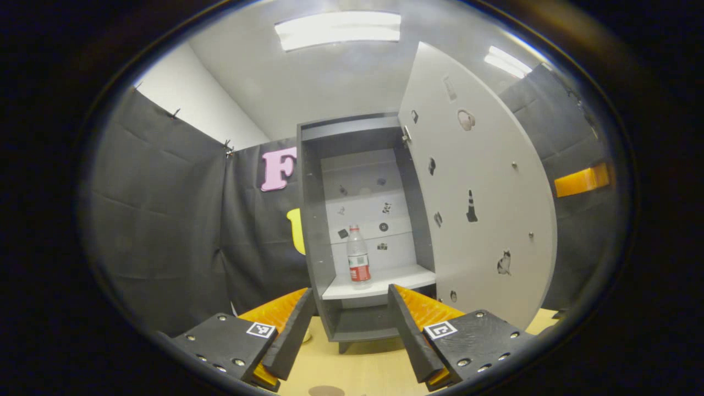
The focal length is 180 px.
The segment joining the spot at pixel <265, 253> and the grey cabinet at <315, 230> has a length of 0.557 m.
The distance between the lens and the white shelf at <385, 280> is 0.565 m.
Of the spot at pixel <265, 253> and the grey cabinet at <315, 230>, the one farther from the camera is the spot at pixel <265, 253>.
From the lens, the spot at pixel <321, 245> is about 0.603 m away.
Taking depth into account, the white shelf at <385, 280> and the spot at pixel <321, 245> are 0.273 m apart.
